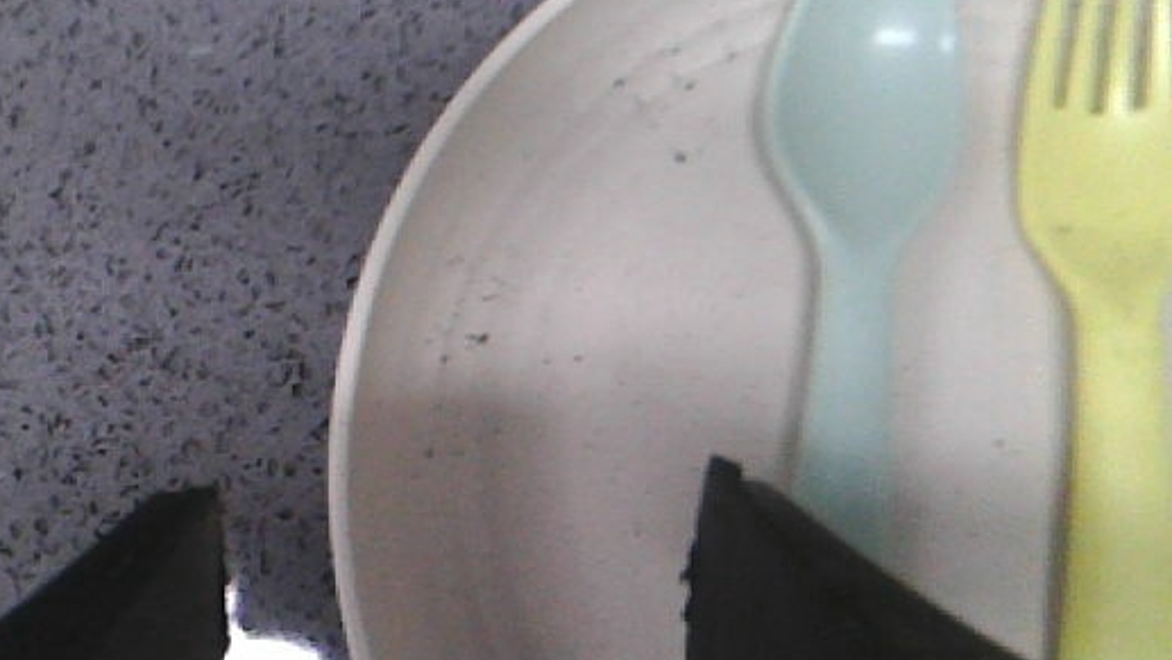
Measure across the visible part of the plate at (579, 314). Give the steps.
Real size ≈ 12.2 cm
Opposite edges: (355, 301), (1065, 428)
Apparent size = √((1065 - 355)² + (428 - 301)²) = 721 px
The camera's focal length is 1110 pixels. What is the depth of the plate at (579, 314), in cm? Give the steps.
Depth = focal length × real size / apparent size = 1110 × 12.2 / 721 = 18.8 cm
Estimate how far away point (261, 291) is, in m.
0.201
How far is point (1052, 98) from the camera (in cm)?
19.0
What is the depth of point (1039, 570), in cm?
18.6
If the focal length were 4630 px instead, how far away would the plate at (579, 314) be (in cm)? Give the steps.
Depth = focal length × real size / apparent size = 4630 × 12.2 / 721 = 78.3 cm
